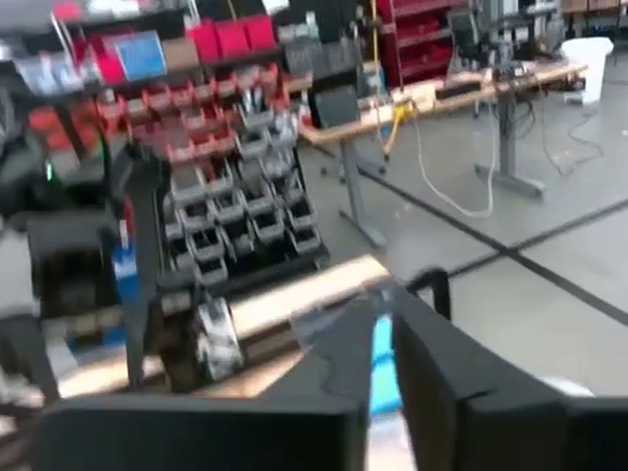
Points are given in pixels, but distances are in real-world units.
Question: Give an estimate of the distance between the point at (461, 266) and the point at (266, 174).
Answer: Roughly 1.14 metres in a straight line.

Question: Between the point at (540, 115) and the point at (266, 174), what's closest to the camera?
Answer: The point at (266, 174) is nearer.

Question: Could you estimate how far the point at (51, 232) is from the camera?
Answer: Roughly 0.33 metres.

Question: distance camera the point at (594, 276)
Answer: About 1.94 metres from the camera.

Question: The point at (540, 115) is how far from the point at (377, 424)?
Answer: My estimate is 4.49 metres.

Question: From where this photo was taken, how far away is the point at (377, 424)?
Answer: About 0.51 metres from the camera.

